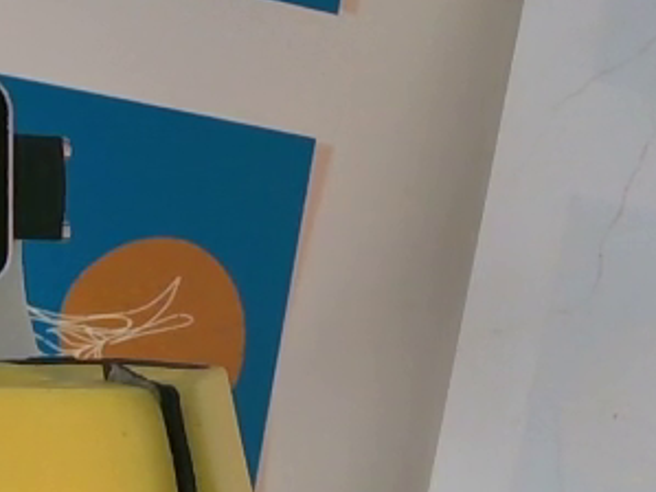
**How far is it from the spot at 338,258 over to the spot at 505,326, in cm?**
18.4 cm

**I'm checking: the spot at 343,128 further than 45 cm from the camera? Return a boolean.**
true

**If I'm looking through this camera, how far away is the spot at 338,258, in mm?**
767 mm

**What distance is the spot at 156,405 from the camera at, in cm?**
9.3 cm

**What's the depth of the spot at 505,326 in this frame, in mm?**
636 mm

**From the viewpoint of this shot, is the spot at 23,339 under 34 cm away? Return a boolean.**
true

